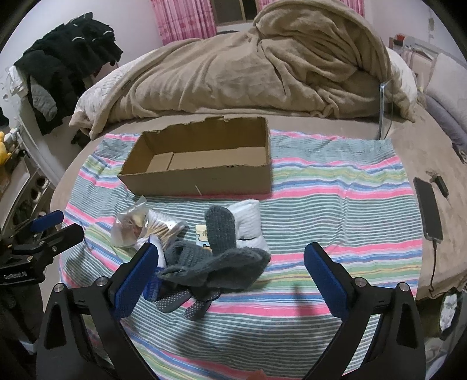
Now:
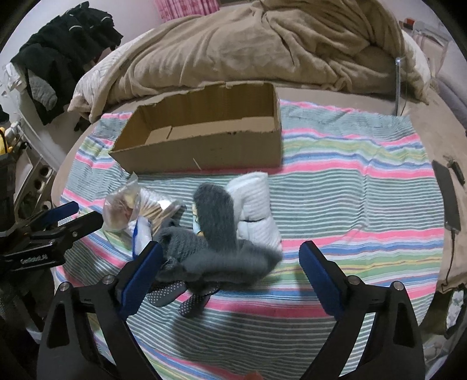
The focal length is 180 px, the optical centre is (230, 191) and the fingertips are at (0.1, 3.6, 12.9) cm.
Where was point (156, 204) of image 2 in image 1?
[163, 224]
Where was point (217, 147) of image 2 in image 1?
[217, 177]
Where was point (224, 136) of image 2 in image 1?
[223, 168]
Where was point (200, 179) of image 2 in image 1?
[201, 203]
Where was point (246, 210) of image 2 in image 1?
[241, 231]
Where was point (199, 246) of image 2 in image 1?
[205, 255]
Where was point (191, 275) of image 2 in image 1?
[197, 280]
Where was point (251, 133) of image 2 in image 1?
[246, 167]
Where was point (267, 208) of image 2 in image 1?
[258, 229]
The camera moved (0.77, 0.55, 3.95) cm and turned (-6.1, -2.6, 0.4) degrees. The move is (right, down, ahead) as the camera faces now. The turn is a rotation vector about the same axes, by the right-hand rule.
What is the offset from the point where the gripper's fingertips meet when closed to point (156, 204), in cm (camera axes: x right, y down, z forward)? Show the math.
In image 1: (163, 224)
Lens distortion: small
Without the rotation = (163, 224) rotated by (6.1, 2.6, -0.4) degrees = (173, 205)
Disparity in x = 173 - 156 = 17 px
Pixels from centre = 173 - 230 = -57 px
Depth = (focal length * move right - pixels from centre * move ahead) / disparity = (180 * 0.77 - (-57) * 3.95) / 17 = (138.6 - (-225.15)) / 17 = 363.75 / 17 = 21.4 cm
Right of the camera: about -9.4 cm
Down from the camera: about 1.7 cm
Offset = (right, down, depth) - fingertips = (-9.4, 1.7, 21.4) - (0.1, 3.6, 12.9) = (-9.5, -1.9, 8.5) cm
Would the fingertips close on that exact spot? no
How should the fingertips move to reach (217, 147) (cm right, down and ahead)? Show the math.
In image 1: (217, 177)
Lens distortion: small
Without the rotation = (217, 177) rotated by (6.1, 2.6, -0.4) degrees = (225, 158)
Disparity in y = 158 - 147 = 11 px
Pixels from centre = 158 - 191 = -33 px
Depth = (focal length * move down - pixels from centre * move ahead) / disparity = (180 * 0.55 - (-33) * 3.95) / 11 = (99 - (-130.35)) / 11 = 229.35 / 11 = 20.8 cm
Right of the camera = (x - centre x) * depth / focal length = (217 - 230) * 20.8 / 180 = -1.5 cm
Down from the camera = (y - centre y) * depth / focal length = (147 - 191) * 20.8 / 180 = -5.1 cm
Offset = (right, down, depth) - fingertips = (-1.5, -5.1, 20.8) - (0.1, 3.6, 12.9) = (-1.6, -8.7, 7.9) cm
Would the fingertips close on that exact spot? no
